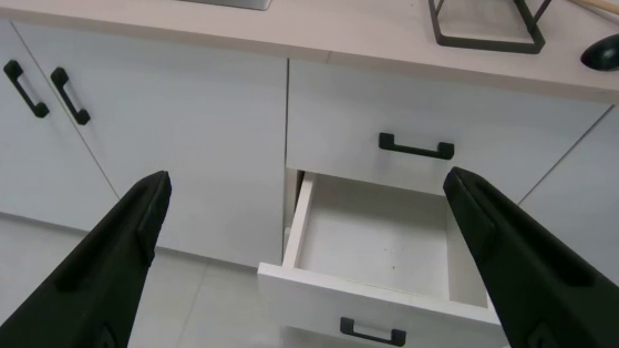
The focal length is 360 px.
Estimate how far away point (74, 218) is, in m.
0.95
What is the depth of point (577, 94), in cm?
38.4
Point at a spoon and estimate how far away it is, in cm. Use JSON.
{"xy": [612, 50], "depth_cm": 38.4}
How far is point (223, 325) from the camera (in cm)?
95.0
